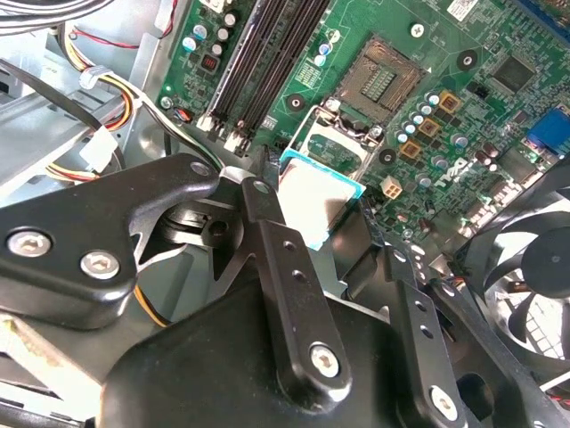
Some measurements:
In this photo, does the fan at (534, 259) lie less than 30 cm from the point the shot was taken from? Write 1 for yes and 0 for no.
1
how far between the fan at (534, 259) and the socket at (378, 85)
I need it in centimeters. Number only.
13.1
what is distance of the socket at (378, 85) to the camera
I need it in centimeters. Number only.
21.9
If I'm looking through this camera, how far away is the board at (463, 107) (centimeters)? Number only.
22.5
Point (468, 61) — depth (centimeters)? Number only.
20.9
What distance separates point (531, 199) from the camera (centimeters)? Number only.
20.1
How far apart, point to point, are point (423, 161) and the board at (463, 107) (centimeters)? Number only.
4.3
